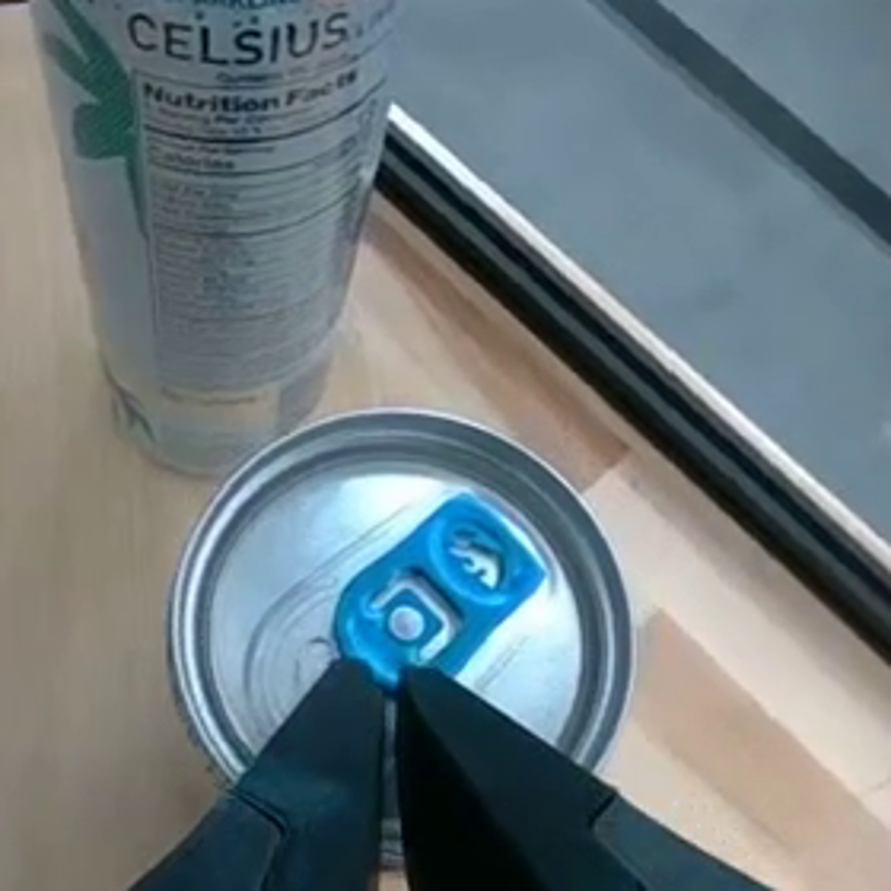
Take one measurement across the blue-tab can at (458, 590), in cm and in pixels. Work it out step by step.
Real size ~ 5.5 cm
Edge pixels: (171, 598), (623, 586)
Size in pixels = sqrt((623 - 171)**2 + (598 - 586)**2) = 452 px
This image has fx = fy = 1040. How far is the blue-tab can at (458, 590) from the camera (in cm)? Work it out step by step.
Depth = focal length * real size / size in pixels = 1040 * 5.5 / 452 = 12.7 cm
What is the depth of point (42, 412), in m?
0.266
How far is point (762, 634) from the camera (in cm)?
41.5
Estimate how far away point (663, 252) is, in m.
1.510
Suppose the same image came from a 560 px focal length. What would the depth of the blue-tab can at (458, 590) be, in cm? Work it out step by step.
Depth = focal length * real size / size in pixels = 560 * 5.5 / 452 = 6.8 cm
